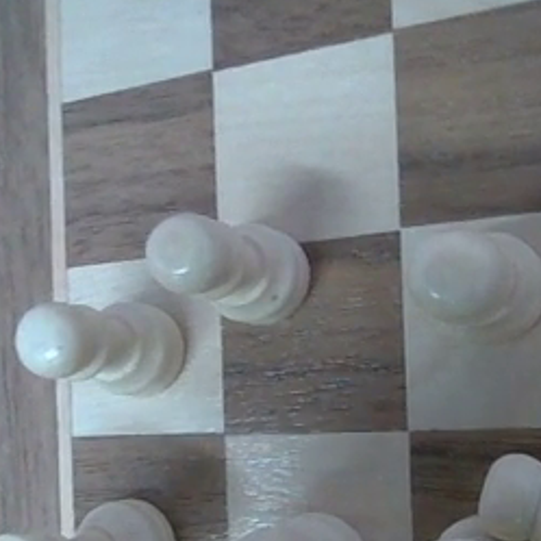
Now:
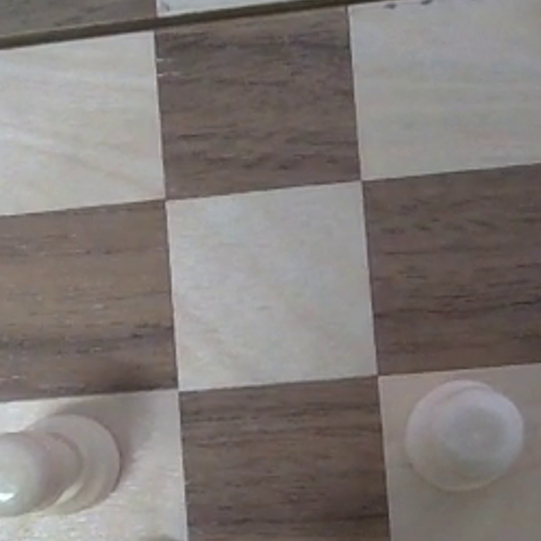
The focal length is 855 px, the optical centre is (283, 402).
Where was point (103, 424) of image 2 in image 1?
[529, 245]
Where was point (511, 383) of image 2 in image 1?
out of view
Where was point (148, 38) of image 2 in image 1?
out of view
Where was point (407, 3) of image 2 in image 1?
out of view
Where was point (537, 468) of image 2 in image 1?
out of view
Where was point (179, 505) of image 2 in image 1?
out of view
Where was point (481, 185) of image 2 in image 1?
out of view
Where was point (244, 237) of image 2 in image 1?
out of view
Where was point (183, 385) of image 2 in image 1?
out of view
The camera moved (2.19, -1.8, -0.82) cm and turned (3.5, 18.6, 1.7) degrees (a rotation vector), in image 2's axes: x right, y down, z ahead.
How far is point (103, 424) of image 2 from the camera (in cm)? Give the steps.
Match in image 1: (529, 245)
Lens distortion: small
Without the rotation = (529, 245) rotated by (-3.5, -18.6, -1.7) degrees = (240, 301)
Parallax in x = 240 − 103 = 137 px
Pixels from centre = 240 − 283 = -43 px
Depth = (focal length × move right − pixels from centre × move ahead) / parallax = (855 × 2.19 − (-43) × (-0.82)) / 137 = (1872.45 − 35.26) / 137 = 1837.19 / 137 = 13.4 cm
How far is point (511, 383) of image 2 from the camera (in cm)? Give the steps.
Match in image 1: out of view, so can't triangulate
Estimated depth ≈ 12.6 cm
